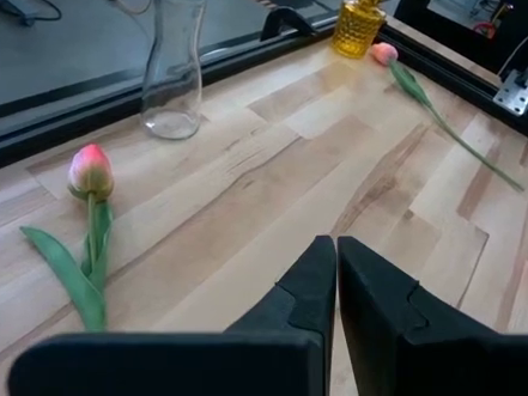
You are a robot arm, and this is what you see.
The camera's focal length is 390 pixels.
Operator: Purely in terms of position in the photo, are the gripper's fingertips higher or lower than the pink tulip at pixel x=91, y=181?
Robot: lower
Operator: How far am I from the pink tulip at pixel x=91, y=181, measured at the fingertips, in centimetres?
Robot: 25.2cm
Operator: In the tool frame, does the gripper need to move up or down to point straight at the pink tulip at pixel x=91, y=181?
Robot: down
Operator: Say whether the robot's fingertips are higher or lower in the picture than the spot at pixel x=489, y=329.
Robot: higher
